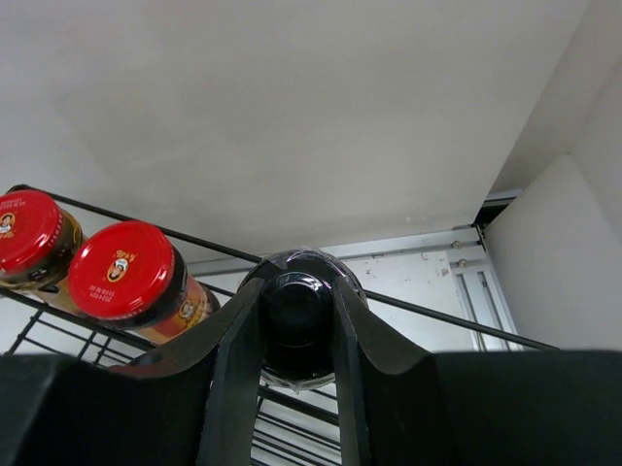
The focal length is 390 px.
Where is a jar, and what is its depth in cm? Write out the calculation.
Location: (130, 282)
Edges: (98, 319), (178, 253)
Size in the image = √((178 - 98)² + (319 - 253)²) = 104 px
Actual size ≈ 6.1 cm
Depth = focal length × actual size / size in the image = 390 × 6.1 / 104 = 22.9 cm
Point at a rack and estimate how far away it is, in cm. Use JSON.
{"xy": [296, 427], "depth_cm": 43.4}
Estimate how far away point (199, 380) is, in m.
0.060
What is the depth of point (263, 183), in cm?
44.0
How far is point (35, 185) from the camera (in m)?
0.399
